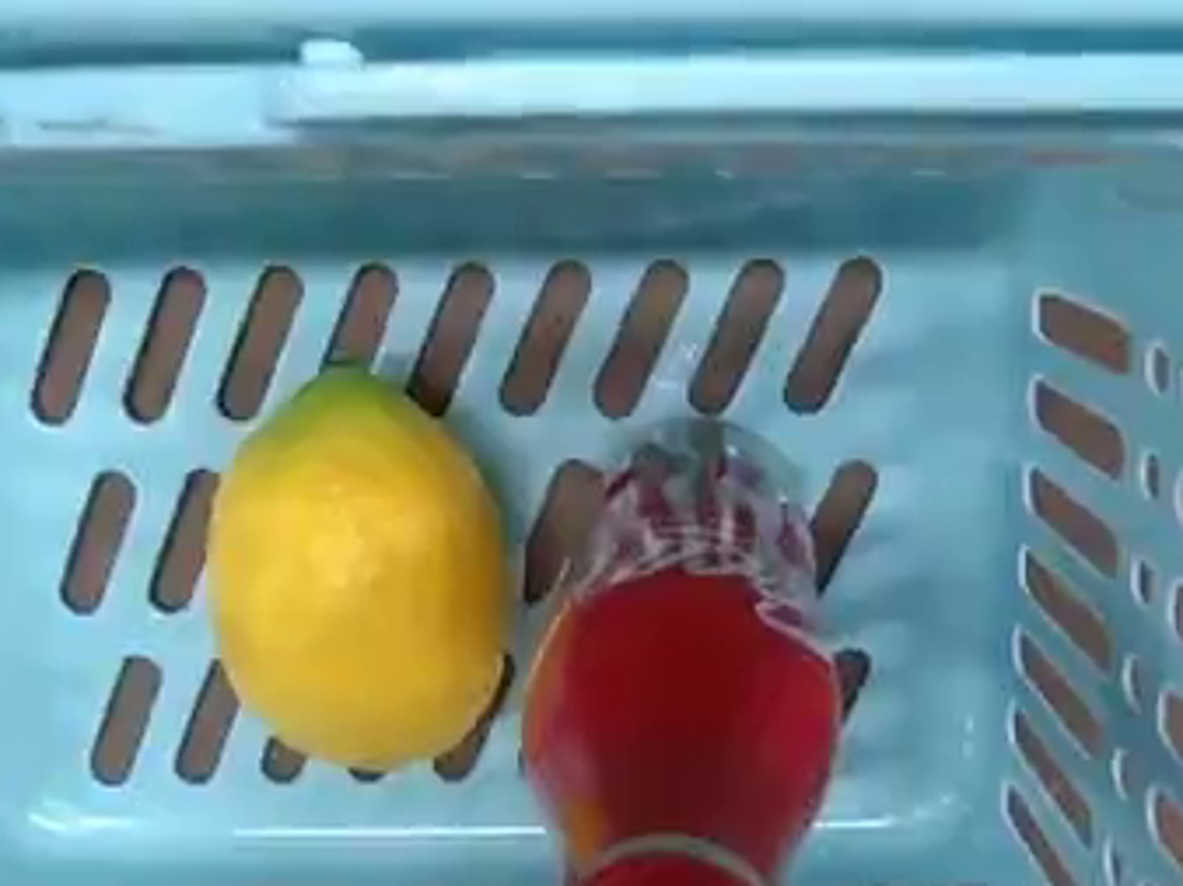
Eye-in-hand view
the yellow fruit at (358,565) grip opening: 6.1 cm
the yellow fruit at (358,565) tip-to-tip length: 8.7 cm
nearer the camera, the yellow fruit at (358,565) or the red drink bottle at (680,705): the red drink bottle
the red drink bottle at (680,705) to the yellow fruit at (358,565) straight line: 10.4 cm
